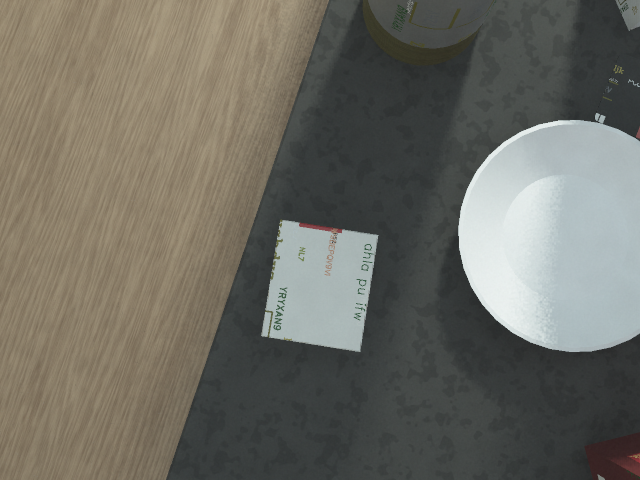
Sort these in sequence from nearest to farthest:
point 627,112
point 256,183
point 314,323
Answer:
point 314,323 → point 627,112 → point 256,183

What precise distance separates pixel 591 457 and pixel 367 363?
0.165 m

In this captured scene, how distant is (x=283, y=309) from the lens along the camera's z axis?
533mm

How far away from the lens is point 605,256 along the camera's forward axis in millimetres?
562

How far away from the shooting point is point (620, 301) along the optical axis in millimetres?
553

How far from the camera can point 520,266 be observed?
56.1cm

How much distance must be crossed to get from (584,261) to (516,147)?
0.095 metres

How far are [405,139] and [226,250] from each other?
0.853 meters

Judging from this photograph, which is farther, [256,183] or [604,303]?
[256,183]

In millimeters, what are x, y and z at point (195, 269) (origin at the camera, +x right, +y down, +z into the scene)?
(-217, 51, 1387)

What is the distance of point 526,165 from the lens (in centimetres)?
56.0

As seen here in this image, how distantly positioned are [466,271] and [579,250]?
0.088 metres

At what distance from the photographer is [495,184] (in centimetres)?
55.5

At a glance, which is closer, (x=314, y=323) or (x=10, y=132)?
(x=314, y=323)

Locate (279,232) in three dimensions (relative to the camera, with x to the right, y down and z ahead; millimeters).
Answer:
(-27, -5, 537)

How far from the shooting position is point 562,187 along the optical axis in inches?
22.27

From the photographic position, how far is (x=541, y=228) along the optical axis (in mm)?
563
